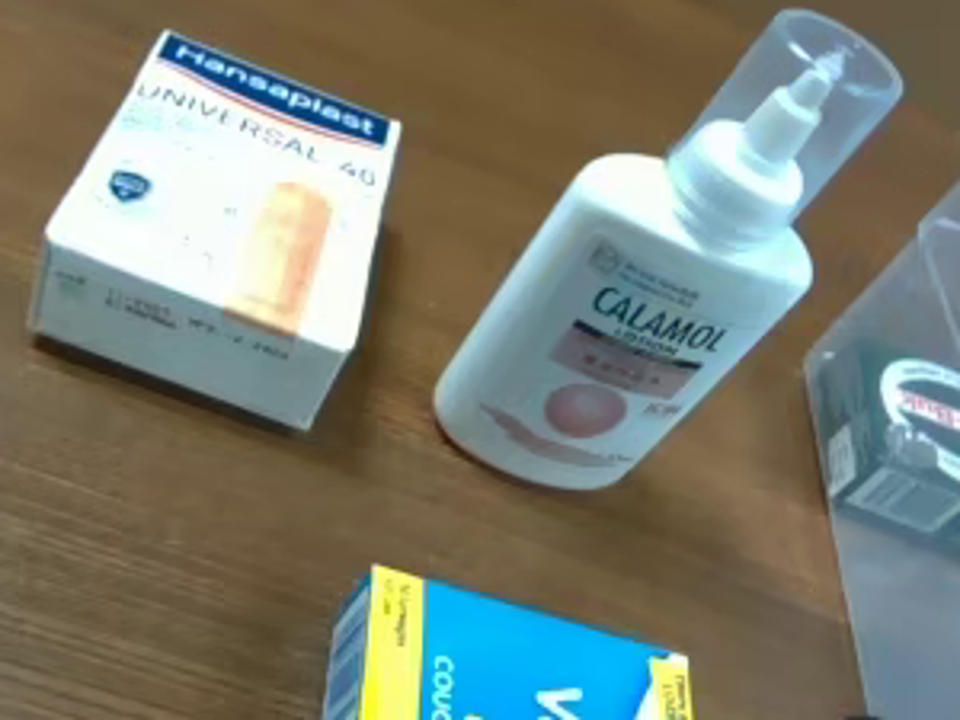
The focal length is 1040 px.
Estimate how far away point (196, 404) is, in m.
0.281
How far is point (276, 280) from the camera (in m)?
0.263
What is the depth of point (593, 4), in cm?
52.8
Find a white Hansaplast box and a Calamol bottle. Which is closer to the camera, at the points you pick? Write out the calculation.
White Hansaplast box: pixel (209, 241), depth ≈ 26.3 cm
Calamol bottle: pixel (657, 276), depth ≈ 23.9 cm
Comparison: 23.9 < 26.3
Closer: Calamol bottle
